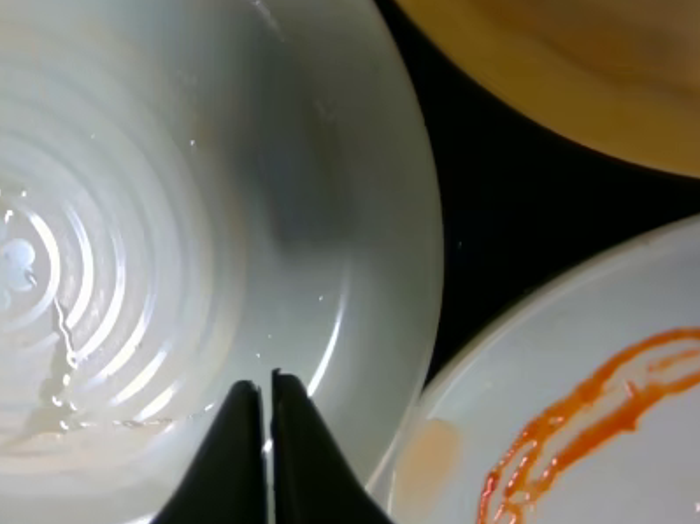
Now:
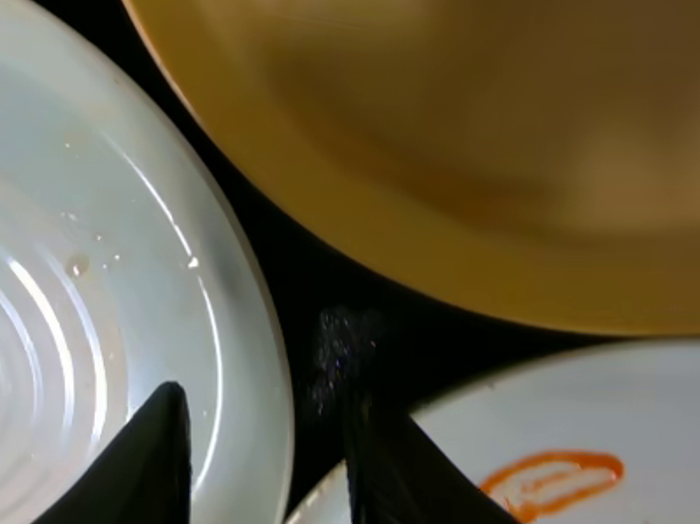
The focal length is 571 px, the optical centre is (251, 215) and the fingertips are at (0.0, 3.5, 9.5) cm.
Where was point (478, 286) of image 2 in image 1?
[637, 141]
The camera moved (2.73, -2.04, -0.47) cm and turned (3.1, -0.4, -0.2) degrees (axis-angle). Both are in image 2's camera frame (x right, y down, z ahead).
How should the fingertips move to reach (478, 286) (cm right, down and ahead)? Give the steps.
Match in image 1: (637, 141)
Lens distortion: small
Without the rotation = (637, 141) rotated by (-3.1, 0.4, 0.2) degrees = (641, 173)
Parallax in x = 641 - 478 = 163 px
Pixels from centre = 641 - 251 = 390 px
Depth = (focal length · move right - pixels from centre · move ahead) / parallax = (571 · 2.73 - 390 · (-0.47)) / 163 = (1558.83 - (-183.3)) / 163 = 1742.13 / 163 = 10.7 cm
Right of the camera = (x - centre x) · depth / focal length = (478 - 251) · 10.7 / 571 = 4.3 cm
Down from the camera = (y - centre y) · depth / focal length = (286 - 215) · 10.7 / 571 = 1.3 cm
Offset = (right, down, depth) - fingertips = (4.3, 1.3, 10.7) - (0.0, 3.5, 9.5) = (4.3, -2.2, 1.2) cm
Would closing now pinch that exact spot? no
